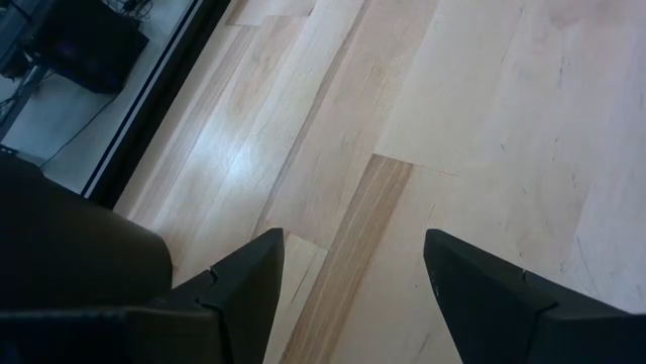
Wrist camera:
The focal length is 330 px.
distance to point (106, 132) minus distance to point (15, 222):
195.8 cm
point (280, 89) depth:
21.2 cm
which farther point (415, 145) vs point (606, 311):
point (415, 145)
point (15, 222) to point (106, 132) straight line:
237.0 cm
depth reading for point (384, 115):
17.0 cm
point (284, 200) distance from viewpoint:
17.9 cm
